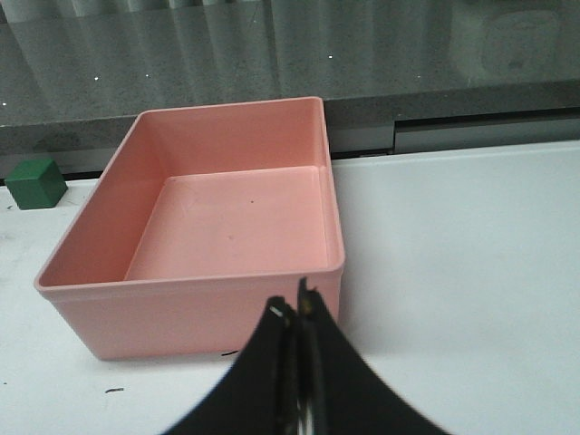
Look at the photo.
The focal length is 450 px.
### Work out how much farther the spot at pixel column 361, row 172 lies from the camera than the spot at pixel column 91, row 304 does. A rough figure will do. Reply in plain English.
Depth-wise, the spot at pixel column 361, row 172 exceeds the spot at pixel column 91, row 304 by 10 inches.

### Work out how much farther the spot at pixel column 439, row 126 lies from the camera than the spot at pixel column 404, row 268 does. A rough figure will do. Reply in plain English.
Depth-wise, the spot at pixel column 439, row 126 exceeds the spot at pixel column 404, row 268 by 6 inches.

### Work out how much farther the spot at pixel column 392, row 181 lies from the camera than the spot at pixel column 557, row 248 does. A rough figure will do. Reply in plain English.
Depth-wise, the spot at pixel column 392, row 181 exceeds the spot at pixel column 557, row 248 by 5 inches.

